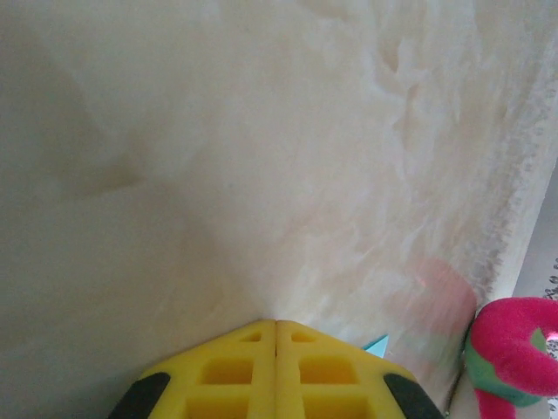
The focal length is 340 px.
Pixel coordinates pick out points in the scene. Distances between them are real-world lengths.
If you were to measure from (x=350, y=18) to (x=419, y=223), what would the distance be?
102mm

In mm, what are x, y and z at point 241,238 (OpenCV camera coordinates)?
(-7, 6, 77)

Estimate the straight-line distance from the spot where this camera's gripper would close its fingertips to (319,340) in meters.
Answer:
0.02

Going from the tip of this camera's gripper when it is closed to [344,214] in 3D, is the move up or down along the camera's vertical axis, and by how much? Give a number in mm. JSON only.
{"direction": "up", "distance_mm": 34}

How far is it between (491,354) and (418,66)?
288 millimetres

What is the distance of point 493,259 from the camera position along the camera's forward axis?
33.0 cm

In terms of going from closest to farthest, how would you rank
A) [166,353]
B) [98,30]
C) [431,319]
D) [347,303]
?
[98,30] → [166,353] → [347,303] → [431,319]

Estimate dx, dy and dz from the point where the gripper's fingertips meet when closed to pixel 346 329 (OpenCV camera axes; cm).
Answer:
(2.7, 1.0, 3.7)

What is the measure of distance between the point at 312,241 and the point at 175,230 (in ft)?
0.15

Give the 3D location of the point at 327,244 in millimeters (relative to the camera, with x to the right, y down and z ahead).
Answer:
(16, 10, 104)

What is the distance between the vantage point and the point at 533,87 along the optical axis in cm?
24.8

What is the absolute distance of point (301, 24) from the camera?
0.07 m

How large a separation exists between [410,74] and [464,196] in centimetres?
11.3

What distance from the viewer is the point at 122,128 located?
5.2cm

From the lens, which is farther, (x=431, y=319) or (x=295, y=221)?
(x=431, y=319)

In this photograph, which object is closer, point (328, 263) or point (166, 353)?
point (166, 353)

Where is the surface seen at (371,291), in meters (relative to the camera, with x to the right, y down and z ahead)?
(0.040, 0.032, 0.138)

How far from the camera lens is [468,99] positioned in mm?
158

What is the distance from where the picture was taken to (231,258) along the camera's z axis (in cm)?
7.7

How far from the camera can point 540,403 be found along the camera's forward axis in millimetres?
320

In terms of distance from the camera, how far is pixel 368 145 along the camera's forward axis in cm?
10.5

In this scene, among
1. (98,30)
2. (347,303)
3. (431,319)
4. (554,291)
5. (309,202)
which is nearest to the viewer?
(98,30)

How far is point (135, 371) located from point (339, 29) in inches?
3.43

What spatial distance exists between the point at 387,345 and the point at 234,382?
120 millimetres

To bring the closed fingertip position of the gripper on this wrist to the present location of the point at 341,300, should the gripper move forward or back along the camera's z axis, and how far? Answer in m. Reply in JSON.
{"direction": "forward", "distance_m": 0.027}

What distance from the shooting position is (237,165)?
0.07 m
